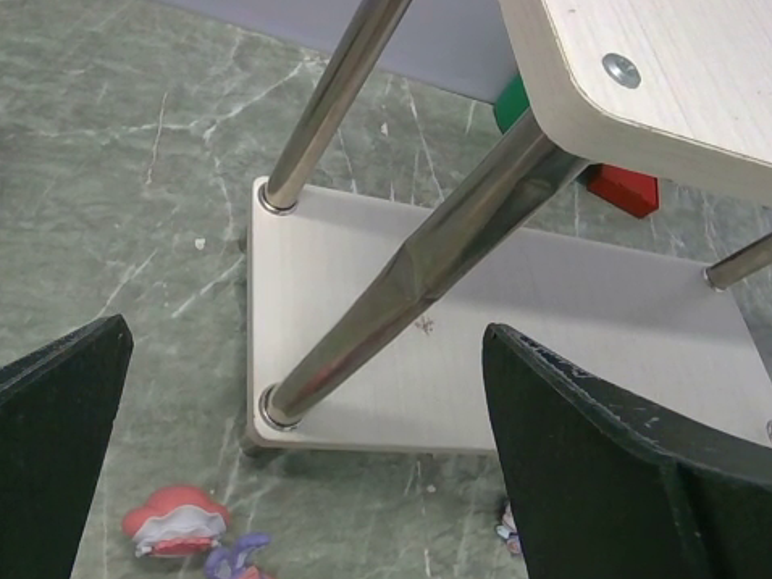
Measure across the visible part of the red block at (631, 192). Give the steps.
Physical size ~ 8.6 cm
Edge pixels: (590, 179), (658, 201)
Size in the image = sqrt((658 - 590)**2 + (201 - 179)**2) = 71 px
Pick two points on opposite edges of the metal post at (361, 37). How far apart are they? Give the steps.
Physical size ~ 2.2 cm
Edge pixels: (345, 29), (381, 47)
Size in the image = sqrt((381 - 345)**2 + (47 - 29)**2) = 40 px
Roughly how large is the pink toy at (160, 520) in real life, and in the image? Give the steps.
Physical size ~ 5.8 cm
Edge pixels: (123, 520), (228, 520)
Size in the image = 228 - 123 = 105 px
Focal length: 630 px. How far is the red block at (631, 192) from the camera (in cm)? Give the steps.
Depth = focal length * physical size / size in the image = 630 * 8.6 / 71 = 76.3 cm
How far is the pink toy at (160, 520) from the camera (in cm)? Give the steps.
Depth = focal length * physical size / size in the image = 630 * 5.8 / 105 = 34.8 cm
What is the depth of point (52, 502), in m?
0.111
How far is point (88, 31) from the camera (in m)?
0.570
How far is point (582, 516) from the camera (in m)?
0.089
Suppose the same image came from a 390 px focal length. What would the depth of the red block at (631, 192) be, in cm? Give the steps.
Depth = focal length * physical size / size in the image = 390 * 8.6 / 71 = 47.2 cm
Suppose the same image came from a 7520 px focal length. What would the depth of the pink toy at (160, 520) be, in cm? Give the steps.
Depth = focal length * physical size / size in the image = 7520 * 5.8 / 105 = 415.4 cm
